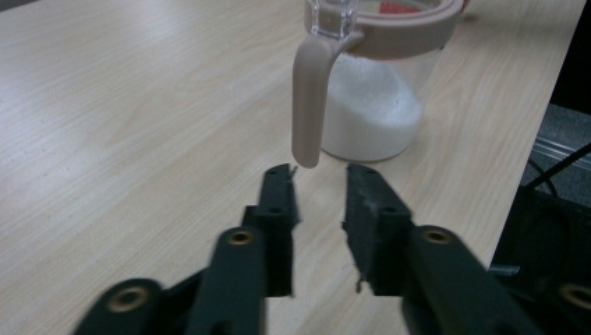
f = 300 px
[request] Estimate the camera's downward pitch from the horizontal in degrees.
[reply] 49
